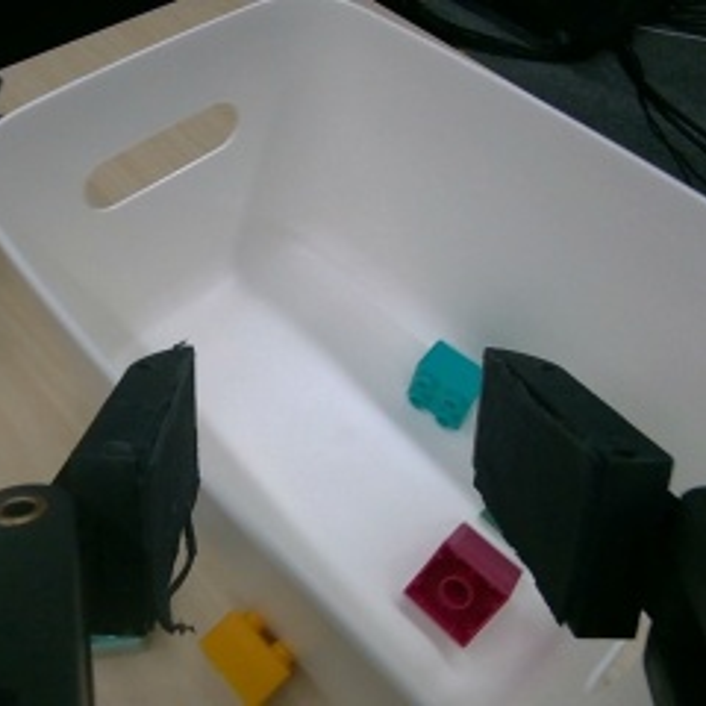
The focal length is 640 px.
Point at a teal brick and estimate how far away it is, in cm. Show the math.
Position in the image: (445, 386)
Edges: (429, 416), (461, 353)
Size in pixels = sqrt((461 - 429)^2 + (416 - 353)^2) = 71 px
Physical size ≈ 3.5 cm
Depth = focal length * physical size / size in pixels = 640 * 3.5 / 71 = 31.5 cm
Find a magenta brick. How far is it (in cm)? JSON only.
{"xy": [460, 583], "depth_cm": 26.0}
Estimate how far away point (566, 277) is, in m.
0.267
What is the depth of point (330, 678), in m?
0.209
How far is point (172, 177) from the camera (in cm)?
29.7
